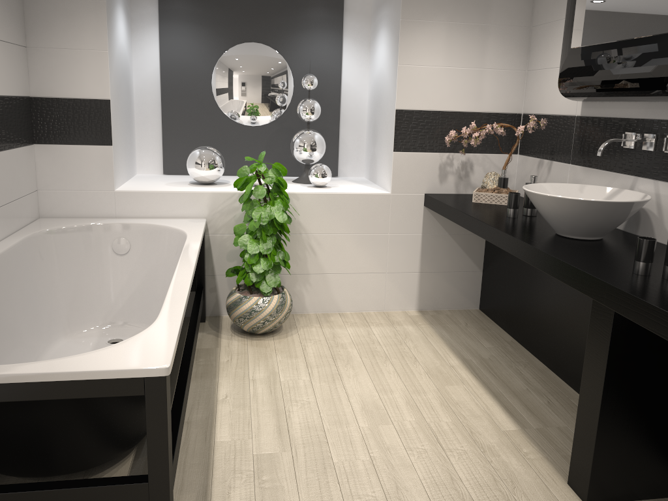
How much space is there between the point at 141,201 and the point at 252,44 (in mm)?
1509

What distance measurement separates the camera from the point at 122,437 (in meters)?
2.14

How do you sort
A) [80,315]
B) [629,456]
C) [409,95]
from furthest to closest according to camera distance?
[409,95]
[80,315]
[629,456]

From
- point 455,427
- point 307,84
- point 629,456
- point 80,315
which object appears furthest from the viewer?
point 307,84

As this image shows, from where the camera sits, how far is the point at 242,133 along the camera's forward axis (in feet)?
14.7

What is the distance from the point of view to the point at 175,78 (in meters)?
4.30

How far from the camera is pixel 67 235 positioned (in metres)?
3.38

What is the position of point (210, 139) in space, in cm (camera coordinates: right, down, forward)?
(-95, -70, 444)

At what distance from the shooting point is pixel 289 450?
242 cm

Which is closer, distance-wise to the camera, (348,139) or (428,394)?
(428,394)

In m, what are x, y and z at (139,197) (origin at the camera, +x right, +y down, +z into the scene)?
(-1.23, -0.22, 3.65)

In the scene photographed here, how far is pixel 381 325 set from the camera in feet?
12.6

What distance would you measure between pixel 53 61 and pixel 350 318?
244 centimetres

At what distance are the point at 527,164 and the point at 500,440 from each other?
200cm

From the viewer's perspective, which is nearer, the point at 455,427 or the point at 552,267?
the point at 552,267

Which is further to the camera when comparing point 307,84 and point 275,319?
point 307,84

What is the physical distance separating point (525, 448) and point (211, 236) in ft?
7.42

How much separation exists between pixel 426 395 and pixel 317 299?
1.27 metres

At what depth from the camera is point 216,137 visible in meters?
4.45

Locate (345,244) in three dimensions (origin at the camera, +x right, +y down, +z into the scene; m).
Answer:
(0.08, 0.09, 3.94)

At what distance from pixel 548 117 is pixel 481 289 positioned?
129cm

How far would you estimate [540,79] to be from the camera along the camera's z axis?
3.72 metres

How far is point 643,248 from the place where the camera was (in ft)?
6.88
